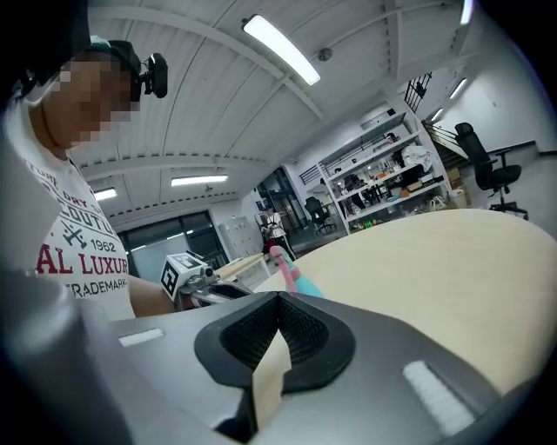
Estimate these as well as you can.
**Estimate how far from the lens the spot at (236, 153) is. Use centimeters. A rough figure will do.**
Approximately 264 cm.

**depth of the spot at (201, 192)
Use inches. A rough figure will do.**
Looks like 138 in.

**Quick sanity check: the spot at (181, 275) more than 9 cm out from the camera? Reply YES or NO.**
YES

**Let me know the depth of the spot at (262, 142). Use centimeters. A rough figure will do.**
About 267 cm from the camera.

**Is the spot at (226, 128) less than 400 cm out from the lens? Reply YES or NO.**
YES

